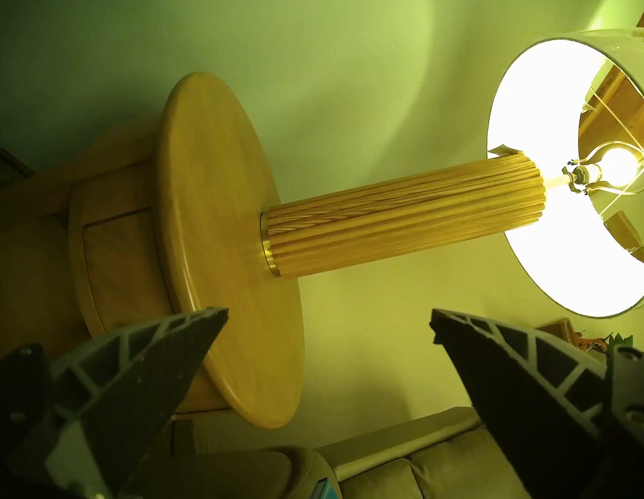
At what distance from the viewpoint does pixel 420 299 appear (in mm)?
1240

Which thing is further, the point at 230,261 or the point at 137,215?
the point at 230,261

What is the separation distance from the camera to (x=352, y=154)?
0.883 metres

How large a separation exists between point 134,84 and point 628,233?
160.9 centimetres

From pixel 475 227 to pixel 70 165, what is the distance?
0.513 metres

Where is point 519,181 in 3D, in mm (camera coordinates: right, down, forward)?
(286, -96, 421)

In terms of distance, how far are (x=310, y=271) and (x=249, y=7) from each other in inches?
17.37

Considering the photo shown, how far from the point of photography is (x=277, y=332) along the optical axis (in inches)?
17.31

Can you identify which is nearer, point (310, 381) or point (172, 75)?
point (172, 75)

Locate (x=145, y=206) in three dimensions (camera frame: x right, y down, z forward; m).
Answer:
(-0.152, -0.036, 0.259)

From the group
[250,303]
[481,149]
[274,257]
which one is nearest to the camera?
[250,303]

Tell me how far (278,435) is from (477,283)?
3.132 feet

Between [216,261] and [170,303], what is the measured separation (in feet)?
0.181

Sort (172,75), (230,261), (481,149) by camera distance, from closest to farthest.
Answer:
(230,261), (172,75), (481,149)

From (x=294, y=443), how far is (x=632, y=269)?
1115 mm

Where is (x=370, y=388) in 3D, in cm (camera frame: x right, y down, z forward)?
(17.7, 51.4, 114.3)

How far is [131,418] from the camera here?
6.9 centimetres

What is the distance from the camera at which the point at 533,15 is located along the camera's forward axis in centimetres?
51.3

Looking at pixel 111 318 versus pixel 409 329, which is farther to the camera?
pixel 409 329

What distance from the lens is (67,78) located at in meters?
0.487

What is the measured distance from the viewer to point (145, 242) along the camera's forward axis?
0.256 metres

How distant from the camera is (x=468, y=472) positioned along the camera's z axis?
2.002 ft

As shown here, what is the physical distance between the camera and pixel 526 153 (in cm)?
44.0
